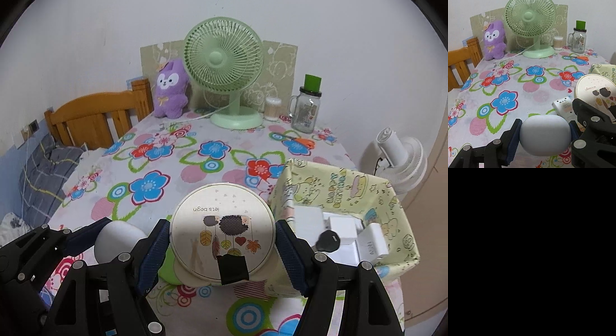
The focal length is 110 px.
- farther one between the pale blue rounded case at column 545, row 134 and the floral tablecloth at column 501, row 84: floral tablecloth
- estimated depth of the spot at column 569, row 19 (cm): 55.5
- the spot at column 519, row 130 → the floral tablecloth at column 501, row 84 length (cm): 29.1
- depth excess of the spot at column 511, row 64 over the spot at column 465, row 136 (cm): 26.7
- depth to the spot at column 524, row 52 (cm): 55.7
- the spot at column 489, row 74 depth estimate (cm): 44.0
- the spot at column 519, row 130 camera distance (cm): 10.1
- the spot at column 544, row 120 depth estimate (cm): 10.1
